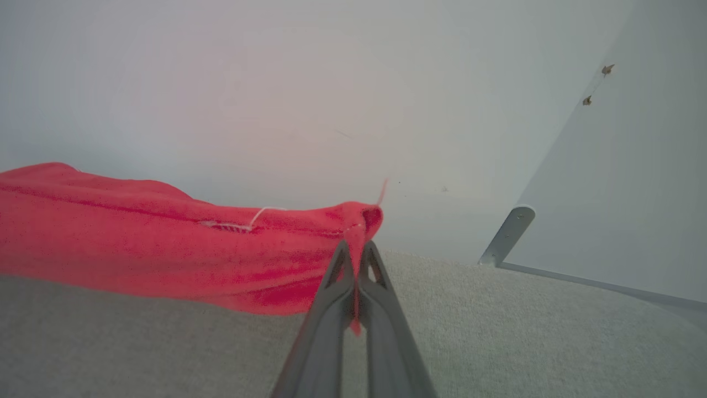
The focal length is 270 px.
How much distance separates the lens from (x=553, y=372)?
0.19 m

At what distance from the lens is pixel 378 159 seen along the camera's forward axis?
1.251ft

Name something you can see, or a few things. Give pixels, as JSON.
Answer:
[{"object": "loose white thread", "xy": [259, 213]}, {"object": "pale side panel", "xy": [635, 193]}, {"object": "metal bracket", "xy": [506, 235]}]

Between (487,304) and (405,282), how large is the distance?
71 millimetres

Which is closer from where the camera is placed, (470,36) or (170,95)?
(470,36)

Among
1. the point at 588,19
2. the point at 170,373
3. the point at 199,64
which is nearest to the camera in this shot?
the point at 170,373

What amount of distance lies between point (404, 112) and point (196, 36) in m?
0.26

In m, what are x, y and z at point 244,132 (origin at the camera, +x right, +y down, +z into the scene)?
(-0.151, -0.094, 0.383)

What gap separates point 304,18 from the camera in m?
0.28

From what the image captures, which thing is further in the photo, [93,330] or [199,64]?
[199,64]

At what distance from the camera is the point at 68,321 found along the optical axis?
0.19 m

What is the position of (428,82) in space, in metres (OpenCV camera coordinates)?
(0.085, -0.129, 0.298)

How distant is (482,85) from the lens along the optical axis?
0.29 m

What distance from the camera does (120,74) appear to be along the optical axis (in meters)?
0.35

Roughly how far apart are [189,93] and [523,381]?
0.46 metres

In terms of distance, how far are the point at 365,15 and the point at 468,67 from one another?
0.386ft

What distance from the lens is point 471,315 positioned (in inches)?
8.58

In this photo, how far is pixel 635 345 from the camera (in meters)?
0.21
